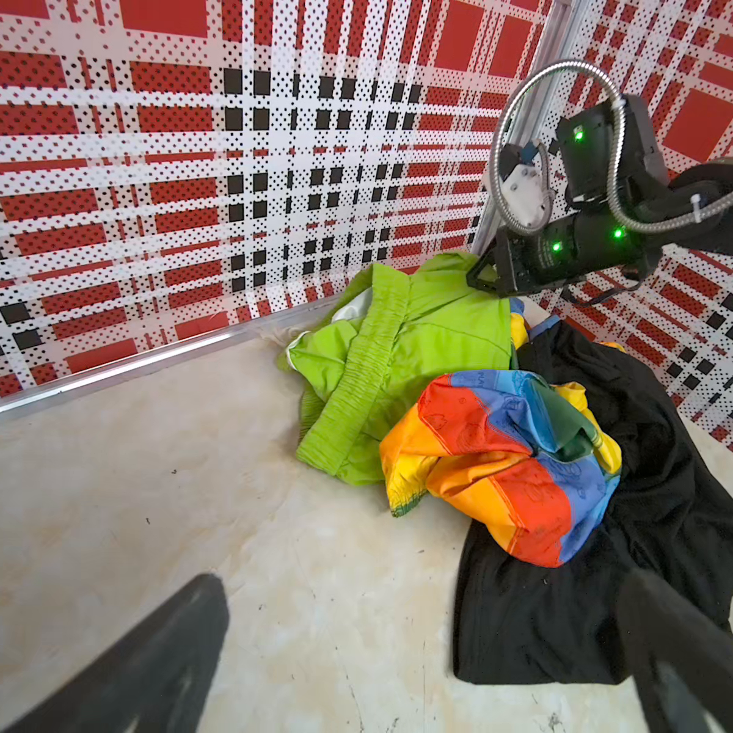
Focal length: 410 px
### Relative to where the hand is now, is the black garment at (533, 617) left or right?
right

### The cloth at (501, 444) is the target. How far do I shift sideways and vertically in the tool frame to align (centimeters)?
7.8 right and 14.7 down

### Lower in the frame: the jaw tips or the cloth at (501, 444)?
the jaw tips

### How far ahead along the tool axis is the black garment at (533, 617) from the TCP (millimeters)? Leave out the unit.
181

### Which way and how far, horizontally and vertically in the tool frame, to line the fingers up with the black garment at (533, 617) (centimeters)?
10.8 right and 28.3 down

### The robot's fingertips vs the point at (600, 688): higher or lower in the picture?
higher

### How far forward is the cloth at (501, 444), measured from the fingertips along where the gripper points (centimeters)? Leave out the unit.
24.7

